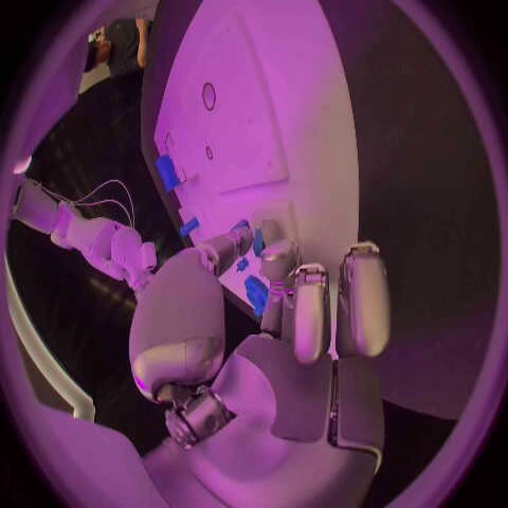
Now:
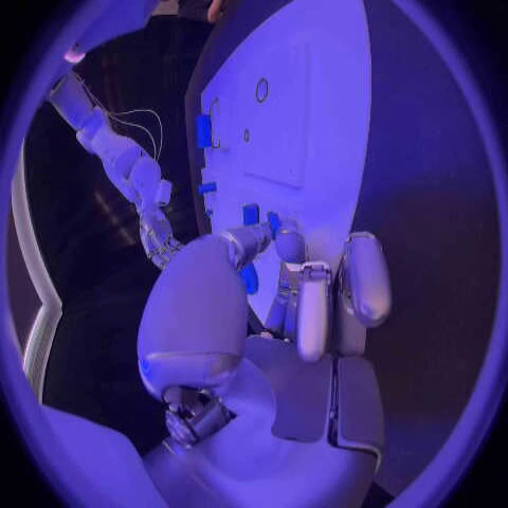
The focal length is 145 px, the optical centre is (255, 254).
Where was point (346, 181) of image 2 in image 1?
[340, 143]
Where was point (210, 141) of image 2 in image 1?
[176, 178]
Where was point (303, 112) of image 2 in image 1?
[262, 91]
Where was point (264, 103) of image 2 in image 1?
[215, 108]
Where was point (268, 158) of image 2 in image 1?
[240, 163]
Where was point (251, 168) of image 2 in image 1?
[226, 185]
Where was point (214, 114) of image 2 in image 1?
[171, 150]
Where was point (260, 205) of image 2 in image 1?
[249, 219]
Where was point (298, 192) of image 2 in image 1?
[287, 183]
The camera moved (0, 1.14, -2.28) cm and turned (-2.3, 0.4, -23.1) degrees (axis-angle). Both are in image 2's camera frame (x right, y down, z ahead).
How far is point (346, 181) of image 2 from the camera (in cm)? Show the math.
In image 1: (340, 143)
Lens distortion: too large to triangulate
Estimated depth ≈ 8.8 cm
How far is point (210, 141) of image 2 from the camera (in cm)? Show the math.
In image 1: (176, 178)
Lens distortion: too large to triangulate
Estimated depth ≈ 26.6 cm
